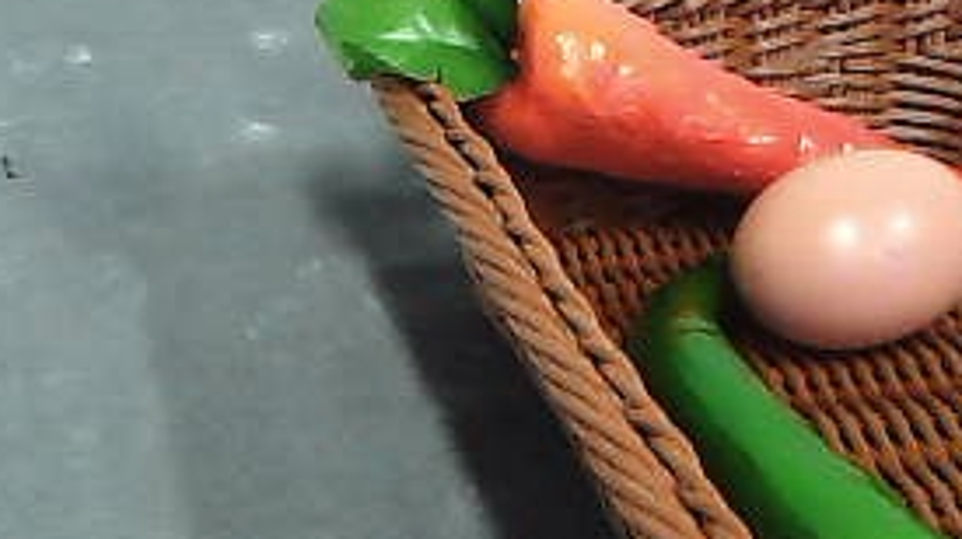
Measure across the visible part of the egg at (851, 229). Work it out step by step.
Actual span ≈ 4.4 cm
Edges: (833, 155), (880, 342)
Span in pixels = √((880 − 833)² + (342 − 155)²) = 193 px
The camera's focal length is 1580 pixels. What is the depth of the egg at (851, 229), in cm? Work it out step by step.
Depth = focal length × actual span / span in pixels = 1580 × 4.4 / 193 = 36.0 cm
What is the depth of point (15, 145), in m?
0.506
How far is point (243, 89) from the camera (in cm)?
54.1
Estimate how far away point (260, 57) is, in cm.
56.1
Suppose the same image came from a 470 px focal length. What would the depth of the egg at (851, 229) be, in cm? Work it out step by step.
Depth = focal length × actual span / span in pixels = 470 × 4.4 / 193 = 10.7 cm
